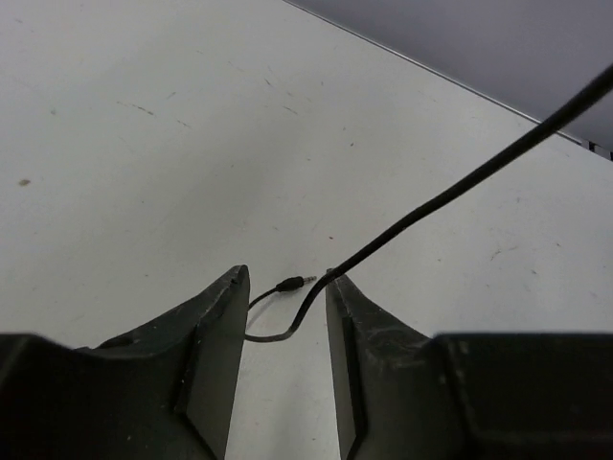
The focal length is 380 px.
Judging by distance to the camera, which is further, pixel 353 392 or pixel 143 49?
pixel 143 49

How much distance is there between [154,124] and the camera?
31.7cm

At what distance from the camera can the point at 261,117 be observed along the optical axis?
35.1 cm

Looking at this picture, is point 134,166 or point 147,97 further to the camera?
point 147,97

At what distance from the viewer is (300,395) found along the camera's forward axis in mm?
226

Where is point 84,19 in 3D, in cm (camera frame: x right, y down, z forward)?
(-21.4, -21.3, 37.1)

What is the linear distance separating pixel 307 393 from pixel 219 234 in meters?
0.124

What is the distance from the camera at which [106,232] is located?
0.254 meters

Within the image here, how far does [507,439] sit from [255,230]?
0.848 ft

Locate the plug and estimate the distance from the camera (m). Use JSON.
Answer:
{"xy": [295, 283], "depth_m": 0.263}

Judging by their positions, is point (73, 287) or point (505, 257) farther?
point (505, 257)

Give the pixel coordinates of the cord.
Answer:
(431, 201)

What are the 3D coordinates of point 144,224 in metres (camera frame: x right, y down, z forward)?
(-0.109, -0.006, 0.264)

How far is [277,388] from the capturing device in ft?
0.737

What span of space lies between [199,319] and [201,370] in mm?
12

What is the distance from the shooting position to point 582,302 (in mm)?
316

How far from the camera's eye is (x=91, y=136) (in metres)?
0.295

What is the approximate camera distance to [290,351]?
23.9 cm
